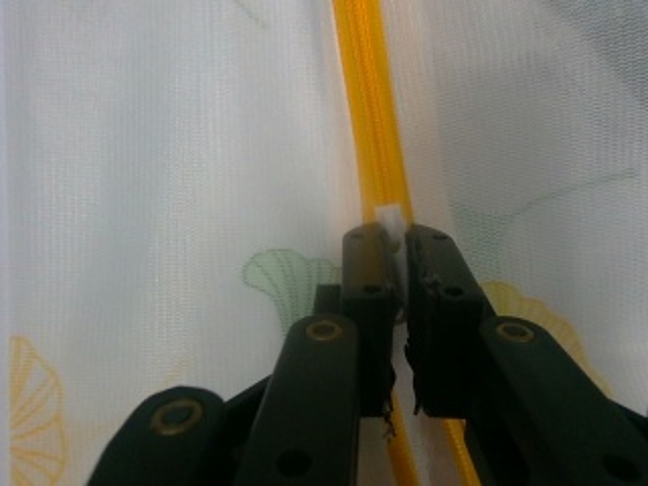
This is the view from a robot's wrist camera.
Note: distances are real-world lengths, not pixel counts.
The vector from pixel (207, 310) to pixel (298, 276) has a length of 2.5 cm.
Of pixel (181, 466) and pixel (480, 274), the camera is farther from pixel (480, 274).
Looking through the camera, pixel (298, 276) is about 11.6 cm away.
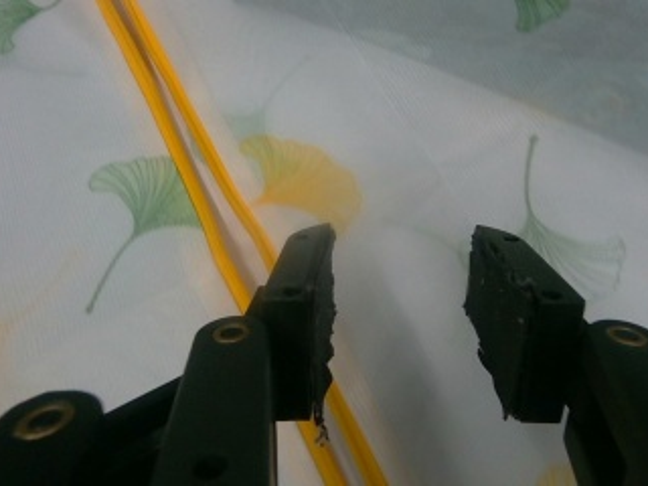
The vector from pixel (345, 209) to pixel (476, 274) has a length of 7.1 cm.
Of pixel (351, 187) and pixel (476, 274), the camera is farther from pixel (351, 187).
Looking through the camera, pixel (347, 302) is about 14.7 cm away.
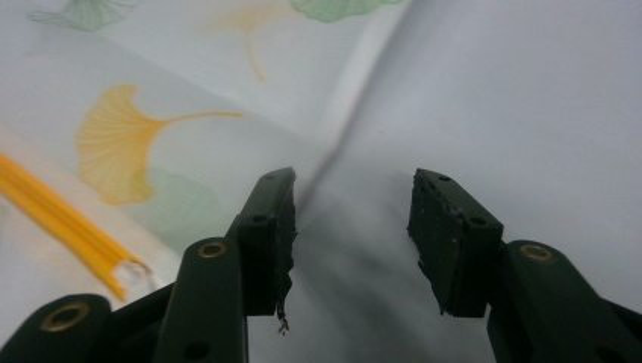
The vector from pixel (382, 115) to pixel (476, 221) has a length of 7.3 cm.
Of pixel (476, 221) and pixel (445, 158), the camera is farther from pixel (445, 158).
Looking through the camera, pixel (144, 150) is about 13.1 cm away.
